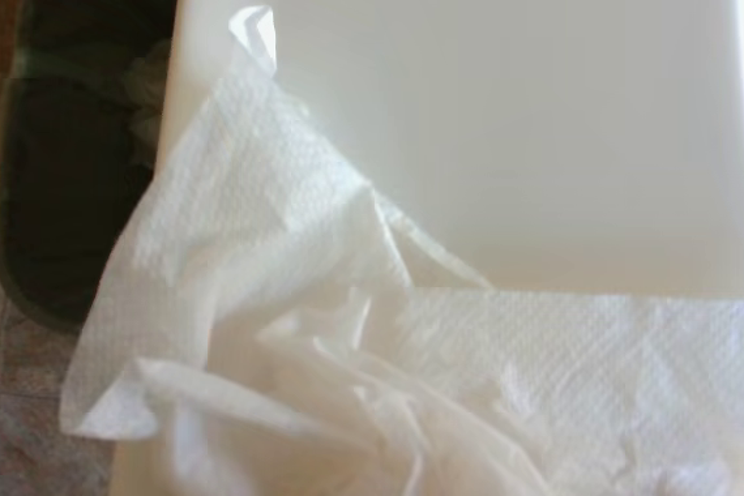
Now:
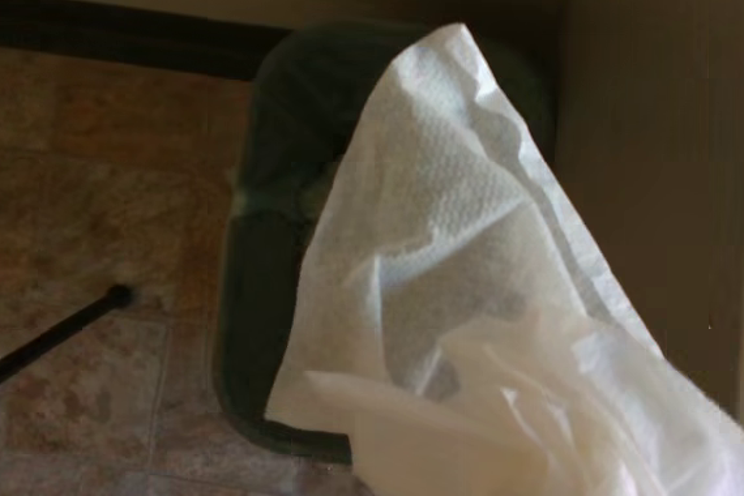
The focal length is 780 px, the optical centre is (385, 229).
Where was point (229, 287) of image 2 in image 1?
[8, 156]
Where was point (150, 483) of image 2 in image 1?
[2, 403]
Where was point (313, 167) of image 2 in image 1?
[134, 44]
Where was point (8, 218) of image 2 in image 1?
out of view
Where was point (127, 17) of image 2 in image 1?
out of view
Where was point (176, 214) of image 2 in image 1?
hidden
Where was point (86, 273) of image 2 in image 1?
out of view
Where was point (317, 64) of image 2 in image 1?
out of view
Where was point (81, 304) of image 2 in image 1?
out of view
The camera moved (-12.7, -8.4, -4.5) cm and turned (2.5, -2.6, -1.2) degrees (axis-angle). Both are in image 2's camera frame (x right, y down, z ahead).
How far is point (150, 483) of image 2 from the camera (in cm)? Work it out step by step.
In image 1: (2, 403)
Lens distortion: small
With the camera's turn undone = (2, 403) rotated by (-2.5, 2.6, 1.2) degrees = (37, 427)
Parallax in x = 37 - 150 = -113 px
Pixels from centre = 37 - 385 = -348 px
Depth = (focal length * move right - pixels from centre * move ahead) / parallax = (780 * (-12.7) - (-348) * (-4.5)) / (-113) = (-9906 - 1566) / (-113) = -11472 / (-113) = 101.5 cm
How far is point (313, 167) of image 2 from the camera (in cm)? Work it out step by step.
In image 1: (134, 44)
Lens distortion: small
With the camera's turn undone = (134, 44) rotated by (-2.5, 2.6, 1.2) degrees = (178, 77)
Parallax in x = 178 - 313 = -135 px
Pixels from centre = 178 - 385 = -207 px
Depth = (focal length * move right - pixels from centre * move ahead) / parallax = (780 * (-12.7) - (-207) * (-4.5)) / (-135) = (-9906 - 931.5) / (-135) = -10837.5 / (-135) = 80.3 cm
